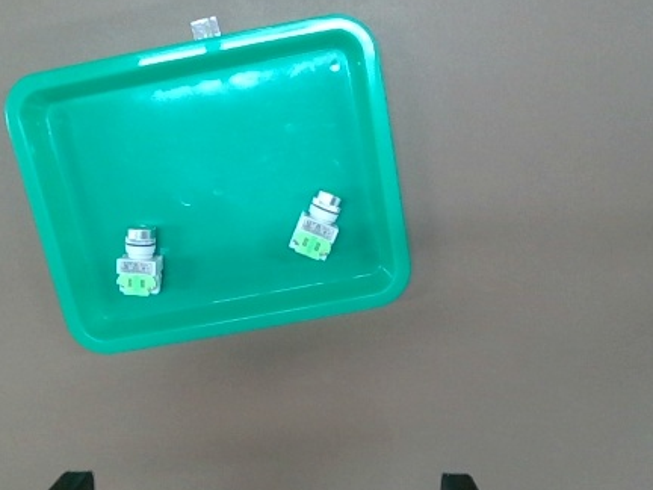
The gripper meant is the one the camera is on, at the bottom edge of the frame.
**Question:** For alignment with the green tray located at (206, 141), how much vertical motion in the tool frame does the gripper need?
**Answer:** Moving 14 cm up aligns it.

**Question:** In this wrist-cam shot, is the green tray on the left or the right side of the fingers?
**Answer:** Left.

**Question:** I need the approach-axis distance from the fingertips to the green tray.
**Answer:** Around 40 cm forward.

